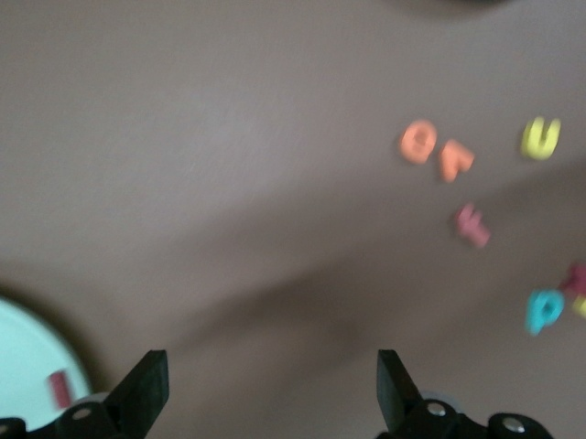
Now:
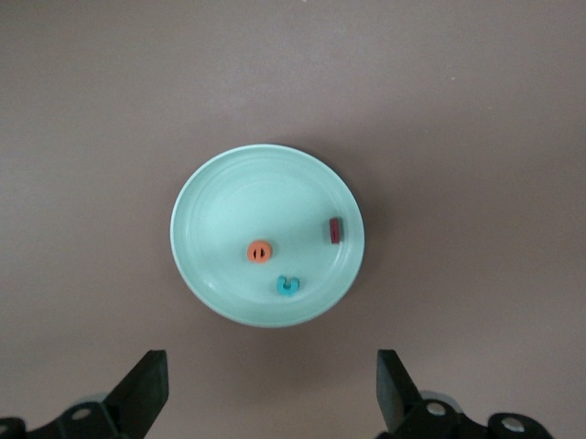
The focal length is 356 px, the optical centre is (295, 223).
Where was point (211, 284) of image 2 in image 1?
out of view
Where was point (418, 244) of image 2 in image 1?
[194, 393]
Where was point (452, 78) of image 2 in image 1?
[192, 169]
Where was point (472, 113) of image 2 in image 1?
[228, 211]
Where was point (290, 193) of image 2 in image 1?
out of view
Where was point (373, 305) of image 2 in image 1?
out of view
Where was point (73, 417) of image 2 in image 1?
on the gripper
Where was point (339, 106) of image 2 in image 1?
[40, 217]
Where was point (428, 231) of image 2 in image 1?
[204, 373]
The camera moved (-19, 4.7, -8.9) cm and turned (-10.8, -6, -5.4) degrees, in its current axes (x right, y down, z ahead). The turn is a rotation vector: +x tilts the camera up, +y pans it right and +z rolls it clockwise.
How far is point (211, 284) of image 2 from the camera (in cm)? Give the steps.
Match in image 1: out of view, so can't triangulate
Depth by eye ~ 38.4 cm
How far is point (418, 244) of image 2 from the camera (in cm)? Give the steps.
Match in image 1: (194, 393)
Lens distortion: small
Without the rotation = (194, 393) rotated by (10.8, 6, 5.4) degrees = (227, 306)
Parallax in x = 227 - 418 = -191 px
Pixels from centre = 227 - 295 = -68 px
Depth = (focal length * move right - pixels from centre * move ahead) / parallax = (356 * (-19) - (-68) * (-8.9)) / (-191) = (-6764 - 605.2) / (-191) = -7369.2 / (-191) = 38.6 cm
